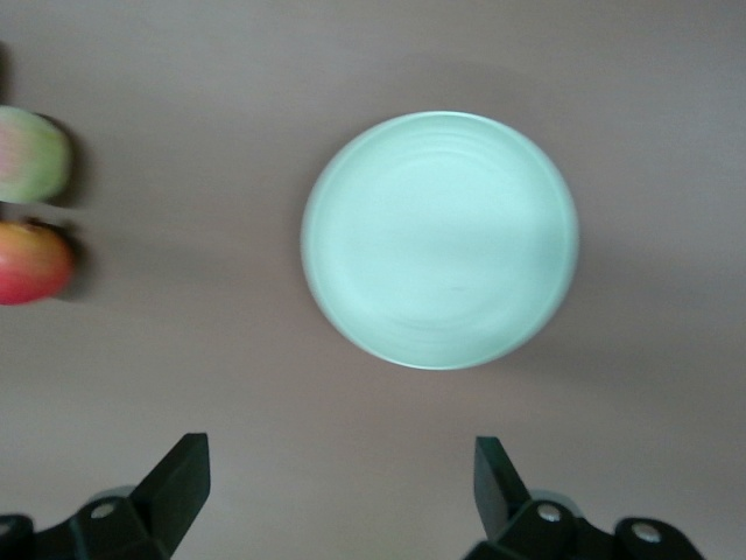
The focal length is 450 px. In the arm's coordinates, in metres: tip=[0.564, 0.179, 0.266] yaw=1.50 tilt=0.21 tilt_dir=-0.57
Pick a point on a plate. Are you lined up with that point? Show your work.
Plate: pixel (438, 238)
Spot straight below the gripper: (390, 261)
Gap right in the image ≈ 0.043 m
Gap up in the image ≈ 0.022 m
Image right, in the arm's axes = (cos(yaw), sin(yaw)) = (cos(1.50), sin(1.50)) = (0.071, 0.997)
Image up, in the arm's axes = (-sin(yaw), cos(yaw)) = (-0.997, 0.071)
Move = gap right × image right + gap up × image up = 0.043 × (0.071, 0.997) + 0.022 × (-0.997, 0.071) = (-0.019, 0.044) m
New position = tip + move = (0.564, 0.179) + (-0.019, 0.044) = (0.545, 0.223) m
Length of the move = √((-0.019)² + 0.044²) = 0.048 m
Lined up (within 0.02 m)? 0.048 ≥ 0.02, so no
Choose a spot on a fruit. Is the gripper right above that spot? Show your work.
Fruit: pixel (35, 148)
Spot straight below the gripper: (390, 261)
Gap right in the image ≈ -0.293 m
Gap up in the image ≈ 0.103 m
Image right, in the arm's axes = (cos(yaw), sin(yaw)) = (cos(1.50), sin(1.50)) = (0.071, 0.997)
Image up, in the arm's axes = (-sin(yaw), cos(yaw)) = (-0.997, 0.071)
Move = gap right × image right + gap up × image up = -0.293 × (0.071, 0.997) + 0.103 × (-0.997, 0.071) = (-0.123, -0.285) m
New position = tip + move = (0.564, 0.179) + (-0.123, -0.285) = (0.441, -0.106) m
Length of the move = √((-0.123)² + (-0.285)²) = 0.310 m
Lined up (within 0.02 m)? 0.310 ≥ 0.02, so no
